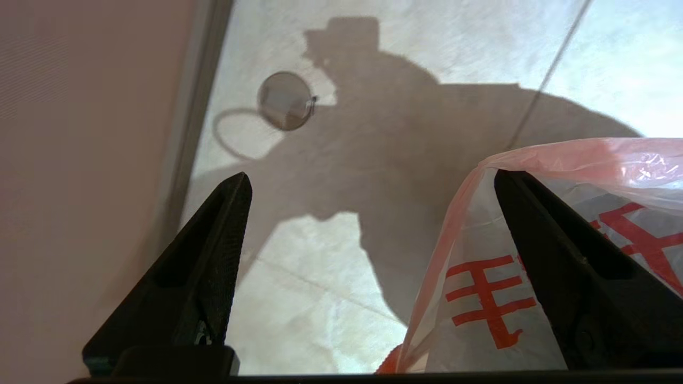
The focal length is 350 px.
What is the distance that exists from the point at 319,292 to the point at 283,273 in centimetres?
4.9

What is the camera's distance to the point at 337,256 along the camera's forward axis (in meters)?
0.40

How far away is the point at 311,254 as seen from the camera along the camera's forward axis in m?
0.40

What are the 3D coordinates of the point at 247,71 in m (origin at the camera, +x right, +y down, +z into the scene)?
(-0.098, -0.132, 0.374)

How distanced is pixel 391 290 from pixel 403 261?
0.129 feet

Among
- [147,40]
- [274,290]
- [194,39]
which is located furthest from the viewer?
[274,290]

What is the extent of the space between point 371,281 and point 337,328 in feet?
0.27

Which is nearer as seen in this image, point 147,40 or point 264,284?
point 147,40

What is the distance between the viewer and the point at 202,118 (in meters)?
0.39

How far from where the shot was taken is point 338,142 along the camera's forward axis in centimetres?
40.1

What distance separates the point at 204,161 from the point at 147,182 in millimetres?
64

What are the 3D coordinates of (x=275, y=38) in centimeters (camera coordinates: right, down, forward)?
(-7.1, -17.2, 38.5)

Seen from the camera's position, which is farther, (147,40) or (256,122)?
(256,122)

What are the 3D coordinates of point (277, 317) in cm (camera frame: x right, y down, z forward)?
(-7.9, 15.4, 44.2)

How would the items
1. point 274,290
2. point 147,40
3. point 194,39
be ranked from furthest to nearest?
point 274,290 → point 194,39 → point 147,40

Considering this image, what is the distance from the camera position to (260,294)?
437 millimetres

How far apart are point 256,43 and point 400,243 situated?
0.26m

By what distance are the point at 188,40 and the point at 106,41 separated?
8.2 centimetres

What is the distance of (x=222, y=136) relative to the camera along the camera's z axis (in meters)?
0.39

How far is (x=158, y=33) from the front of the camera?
1.007 ft

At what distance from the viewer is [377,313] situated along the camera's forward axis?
40.5cm

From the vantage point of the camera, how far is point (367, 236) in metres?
0.38

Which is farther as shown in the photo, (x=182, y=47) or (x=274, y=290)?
(x=274, y=290)
